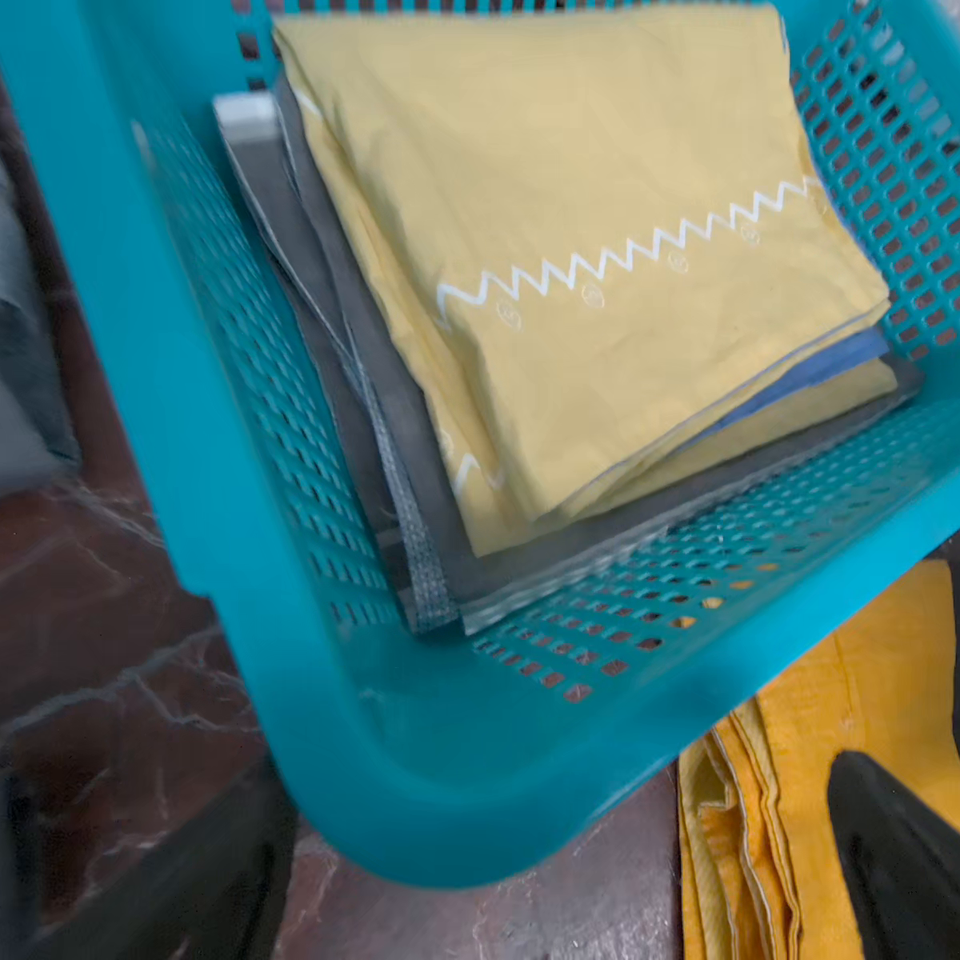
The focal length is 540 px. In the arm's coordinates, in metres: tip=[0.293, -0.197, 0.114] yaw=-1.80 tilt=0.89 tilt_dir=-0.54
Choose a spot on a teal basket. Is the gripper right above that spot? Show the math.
Teal basket: at (640, 665)
Spot straight below the gripper: (560, 780)
Gap right in the image ≈ 0.021 m
Gap up in the image ≈ 0.019 m
Image right, in the arm's axes = (cos(yaw), sin(yaw)) = (cos(-1.80), sin(-1.80)) = (-0.227, -0.974)
Image up, in the arm's axes = (-sin(yaw), cos(yaw)) = (0.974, -0.227)
Move = gap right * image right + gap up * image up = 0.021 * (-0.227, -0.974) + 0.019 * (0.974, -0.227) = (0.014, -0.025) m
Target = tip + move = (0.293, -0.197) + (0.014, -0.025) = (0.307, -0.222) m
Length of the move = sqrt(0.014^2 + (-0.025)^2) = 0.029 m
Lined up (within 0.02 m)? 0.029 >= 0.02, so no
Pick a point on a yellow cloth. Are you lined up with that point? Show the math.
Yellow cloth: at (608, 254)
Spot straight below the gripper: (560, 780)
Gap right in the image ≈ 0.041 m
Gap up in the image ≈ 0.167 m
Image right, in the arm's axes = (cos(yaw), sin(yaw)) = (cos(-1.80), sin(-1.80)) = (-0.227, -0.974)
Image up, in the arm's axes = (-sin(yaw), cos(yaw)) = (0.974, -0.227)
Move = gap right * image right + gap up * image up = 0.041 * (-0.227, -0.974) + 0.167 * (0.974, -0.227) = (0.153, -0.078) m
Target = tip + move = (0.293, -0.197) + (0.153, -0.078) = (0.446, -0.275) m
Length of the move = sqrt(0.153^2 + (-0.078)^2) = 0.172 m
Lined up (within 0.02 m)? 0.172 >= 0.02, so no
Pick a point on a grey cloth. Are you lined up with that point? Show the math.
Grey cloth: at (496, 582)
Spot straight below the gripper: (560, 780)
Gap right in the image ≈ 0.006 m (measured parallel to the ground, though from here the point appears left of the landing spot)
Gap up in the image ≈ 0.048 m
Image right, in the arm's axes = (cos(yaw), sin(yaw)) = (cos(-1.80), sin(-1.80)) = (-0.227, -0.974)
Image up, in the arm's axes = (-sin(yaw), cos(yaw)) = (0.974, -0.227)
Move = gap right * image right + gap up * image up = 0.006 * (-0.227, -0.974) + 0.048 * (0.974, -0.227) = (0.045, -0.017) m
Target = tip + move = (0.293, -0.197) + (0.045, -0.017) = (0.338, -0.214) m
Length of the move = sqrt(0.045^2 + (-0.017)^2) = 0.048 m
Lined up (within 0.02 m)? 0.048 >= 0.02, so no
